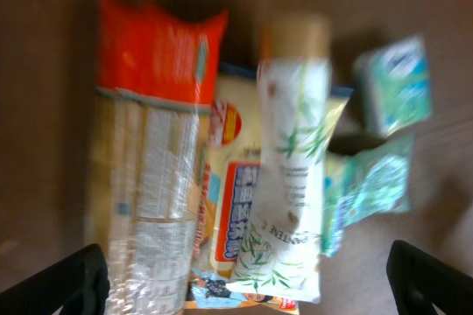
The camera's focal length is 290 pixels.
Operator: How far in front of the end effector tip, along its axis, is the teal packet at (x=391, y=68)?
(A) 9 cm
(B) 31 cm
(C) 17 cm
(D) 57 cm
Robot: (C) 17 cm
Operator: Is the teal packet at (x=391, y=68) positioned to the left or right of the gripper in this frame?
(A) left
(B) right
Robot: (B) right
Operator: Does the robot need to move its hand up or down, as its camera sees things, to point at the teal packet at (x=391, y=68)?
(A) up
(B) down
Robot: (A) up
